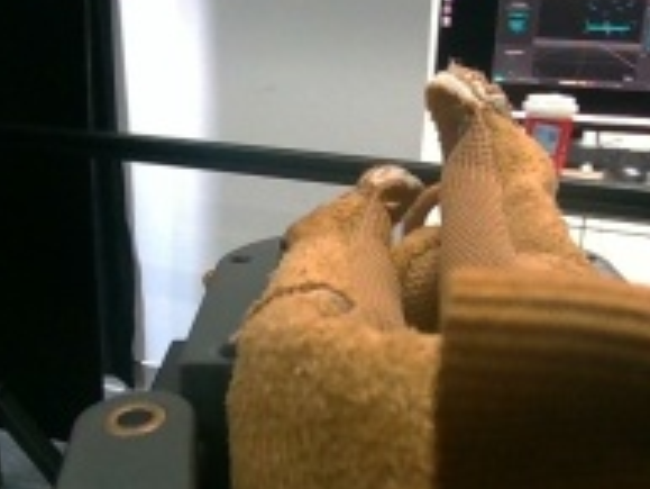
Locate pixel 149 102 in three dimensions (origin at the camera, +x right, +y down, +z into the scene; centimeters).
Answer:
(-39.9, -32.3, 168.9)

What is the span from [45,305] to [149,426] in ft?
4.566

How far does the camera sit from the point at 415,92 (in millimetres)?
1539

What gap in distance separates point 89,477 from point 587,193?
945 millimetres

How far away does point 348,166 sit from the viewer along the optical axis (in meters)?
1.036

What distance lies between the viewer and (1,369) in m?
1.429

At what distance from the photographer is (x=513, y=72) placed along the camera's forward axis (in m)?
1.486

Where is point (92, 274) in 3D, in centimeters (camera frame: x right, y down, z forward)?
(-42.0, 5.5, 133.7)

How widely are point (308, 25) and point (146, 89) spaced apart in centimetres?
40.7

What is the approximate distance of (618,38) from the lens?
4.720ft

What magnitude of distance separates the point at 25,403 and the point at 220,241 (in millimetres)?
555

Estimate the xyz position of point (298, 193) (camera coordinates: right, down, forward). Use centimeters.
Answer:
(-6.0, -11.4, 167.0)

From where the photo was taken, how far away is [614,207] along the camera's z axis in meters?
0.927

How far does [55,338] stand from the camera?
1.391m

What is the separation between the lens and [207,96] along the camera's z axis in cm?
165.3

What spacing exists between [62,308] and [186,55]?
2.060ft

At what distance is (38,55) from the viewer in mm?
1236
